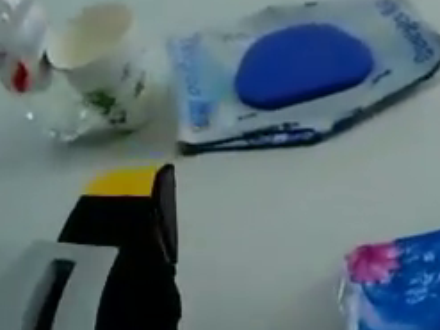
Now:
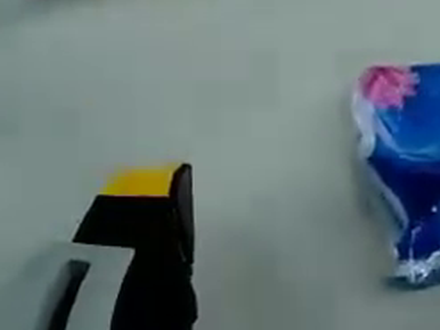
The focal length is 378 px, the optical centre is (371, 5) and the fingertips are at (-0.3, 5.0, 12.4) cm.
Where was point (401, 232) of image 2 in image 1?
out of view
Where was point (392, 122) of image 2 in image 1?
[378, 298]
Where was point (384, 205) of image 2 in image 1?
out of view
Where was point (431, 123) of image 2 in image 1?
[415, 296]
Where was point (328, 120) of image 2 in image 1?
[317, 309]
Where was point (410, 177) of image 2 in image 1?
out of view
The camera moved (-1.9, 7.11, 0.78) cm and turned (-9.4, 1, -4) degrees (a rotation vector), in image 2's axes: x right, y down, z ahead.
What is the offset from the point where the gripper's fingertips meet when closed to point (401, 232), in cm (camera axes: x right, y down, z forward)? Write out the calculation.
Same point in image 1: out of view, so can't triangulate
Depth by eye ≈ 13.8 cm
Right of the camera ≈ 1.3 cm
Down from the camera ≈ 9.5 cm
From the fingertips = (right, down, depth) - fingertips = (1.3, 9.5, 13.8) - (-0.3, 5.0, 12.4) = (1.6, 4.5, 1.4) cm
Between the fingers? no
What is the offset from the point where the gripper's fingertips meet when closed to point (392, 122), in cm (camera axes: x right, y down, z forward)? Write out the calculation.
Same point in image 1: (378, 298)
Lens distortion: too large to triangulate
Depth by eye ≈ 17.2 cm
Right of the camera ≈ 1.0 cm
Down from the camera ≈ 5.5 cm
From the fingertips = (right, down, depth) - fingertips = (1.0, 5.5, 17.2) - (-0.3, 5.0, 12.4) = (1.3, 0.5, 4.8) cm
Between the fingers? no
